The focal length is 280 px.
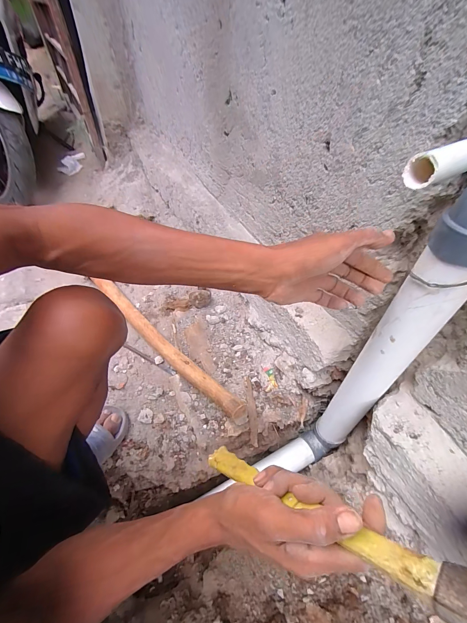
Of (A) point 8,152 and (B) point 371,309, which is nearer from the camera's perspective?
(B) point 371,309

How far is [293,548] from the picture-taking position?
0.201 meters

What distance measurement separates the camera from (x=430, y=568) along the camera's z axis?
6.79 inches

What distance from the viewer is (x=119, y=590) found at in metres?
0.243

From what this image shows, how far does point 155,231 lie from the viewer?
0.296 m

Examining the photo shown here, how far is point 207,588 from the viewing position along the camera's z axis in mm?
433

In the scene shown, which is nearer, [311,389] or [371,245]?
[371,245]

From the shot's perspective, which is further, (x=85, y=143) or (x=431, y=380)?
(x=85, y=143)

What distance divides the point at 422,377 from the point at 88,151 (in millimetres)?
1938

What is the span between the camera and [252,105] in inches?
22.77

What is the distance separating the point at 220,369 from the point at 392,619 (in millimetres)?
477

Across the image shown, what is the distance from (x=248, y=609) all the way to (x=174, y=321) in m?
0.586

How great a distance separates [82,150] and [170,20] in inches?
43.32

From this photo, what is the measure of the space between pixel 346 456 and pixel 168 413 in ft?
1.268

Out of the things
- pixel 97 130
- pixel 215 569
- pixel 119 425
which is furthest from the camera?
pixel 97 130

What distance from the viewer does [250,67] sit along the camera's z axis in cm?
54.4

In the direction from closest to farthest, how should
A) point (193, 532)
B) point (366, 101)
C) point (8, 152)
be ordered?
point (193, 532) → point (366, 101) → point (8, 152)

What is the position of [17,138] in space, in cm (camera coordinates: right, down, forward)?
(-89.3, -69.6, 116.7)

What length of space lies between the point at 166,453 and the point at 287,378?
0.305m

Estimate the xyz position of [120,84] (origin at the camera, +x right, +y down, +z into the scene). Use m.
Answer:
(-0.481, -0.929, 1.235)

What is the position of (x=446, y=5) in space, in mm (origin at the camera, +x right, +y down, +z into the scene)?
(181, -259, 280)

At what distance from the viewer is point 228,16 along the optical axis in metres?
0.567

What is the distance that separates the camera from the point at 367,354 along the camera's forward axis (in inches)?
16.47
